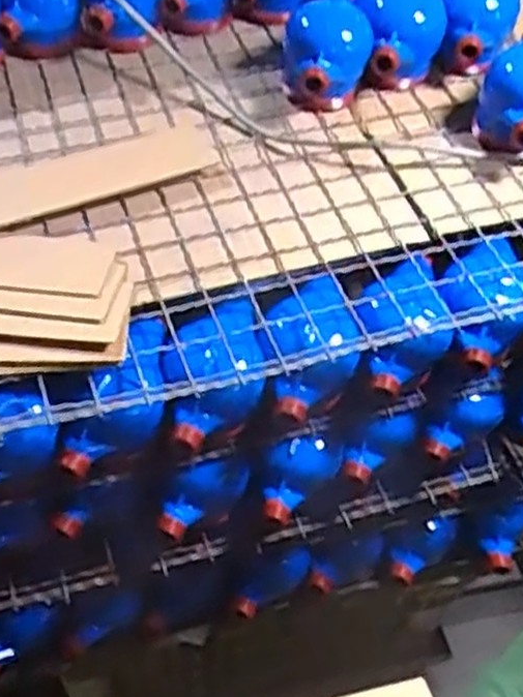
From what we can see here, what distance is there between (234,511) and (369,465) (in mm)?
129

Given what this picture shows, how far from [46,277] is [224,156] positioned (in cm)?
22.8

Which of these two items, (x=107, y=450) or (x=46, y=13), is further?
(x=46, y=13)

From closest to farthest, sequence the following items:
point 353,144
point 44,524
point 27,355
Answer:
point 27,355 → point 44,524 → point 353,144

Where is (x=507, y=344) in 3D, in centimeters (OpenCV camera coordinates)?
(21.6, -0.3, 71.4)

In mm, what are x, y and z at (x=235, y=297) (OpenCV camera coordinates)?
(-22, -43, 667)

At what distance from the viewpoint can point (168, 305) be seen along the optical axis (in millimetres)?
644

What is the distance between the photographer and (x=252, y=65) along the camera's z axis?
0.846 metres

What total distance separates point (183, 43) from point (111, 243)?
12.19 inches

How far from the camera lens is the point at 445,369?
0.720m

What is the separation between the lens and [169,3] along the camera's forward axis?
2.576ft

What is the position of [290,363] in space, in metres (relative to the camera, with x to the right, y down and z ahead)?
(0.022, 0.011, 0.609)

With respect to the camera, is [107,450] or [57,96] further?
[57,96]

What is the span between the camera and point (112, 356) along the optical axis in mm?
589

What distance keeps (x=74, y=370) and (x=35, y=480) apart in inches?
4.07

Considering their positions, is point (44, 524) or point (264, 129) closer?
point (44, 524)

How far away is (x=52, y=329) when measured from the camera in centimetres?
59.7

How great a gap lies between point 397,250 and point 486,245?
7.8cm

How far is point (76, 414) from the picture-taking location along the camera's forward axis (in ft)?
1.875

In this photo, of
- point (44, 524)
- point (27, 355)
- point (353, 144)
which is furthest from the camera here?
point (353, 144)

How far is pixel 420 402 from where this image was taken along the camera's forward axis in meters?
0.719

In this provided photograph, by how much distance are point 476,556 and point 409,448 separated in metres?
0.211

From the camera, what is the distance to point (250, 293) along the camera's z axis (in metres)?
0.669
